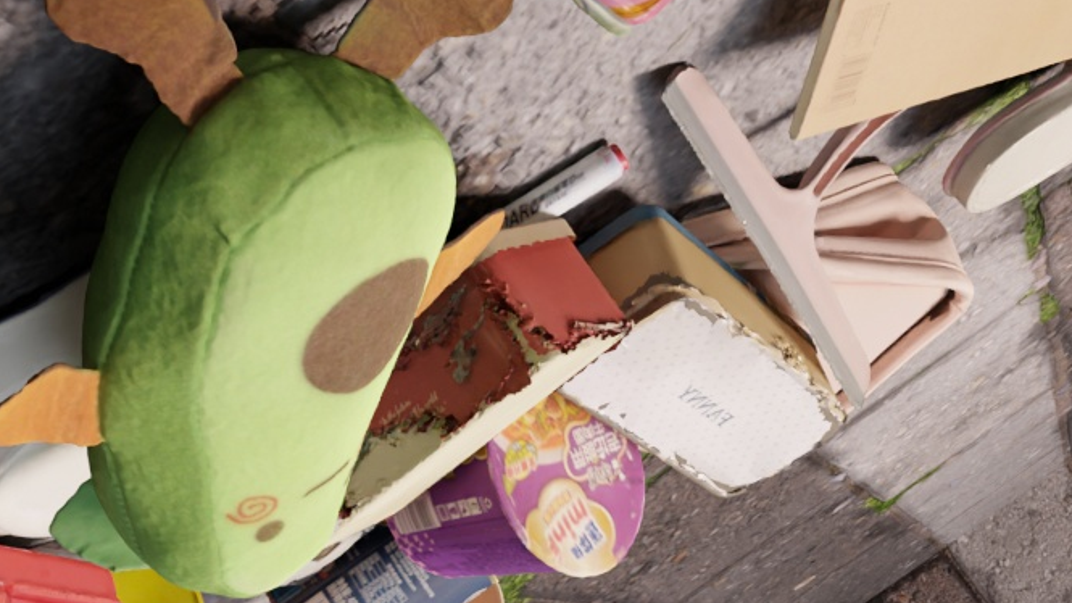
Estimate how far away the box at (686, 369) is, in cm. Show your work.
Edges: (583, 242), (809, 452)
Real size: about 14.9 cm
Apparent size = sqrt((809 - 583)^2 + (452 - 242)^2) = 309 px
Focal length: about 1480 px
Depth = focal length * real size / apparent size = 1480 * 14.9 / 309 = 71.4 cm
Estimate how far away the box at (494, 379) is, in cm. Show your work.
Edges: (332, 537), (623, 311)
Real size: about 15.7 cm
Apparent size = sqrt((623 - 332)^2 + (537 - 311)^2) = 368 px
Depth = focal length * real size / apparent size = 1480 * 15.7 / 368 = 63.1 cm
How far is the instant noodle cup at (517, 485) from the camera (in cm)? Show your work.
Edges: (389, 520), (642, 520)
Real size: about 12.7 cm
Apparent size = 642 - 389 = 253 px
Depth = focal length * real size / apparent size = 1480 * 12.7 / 253 = 74.3 cm
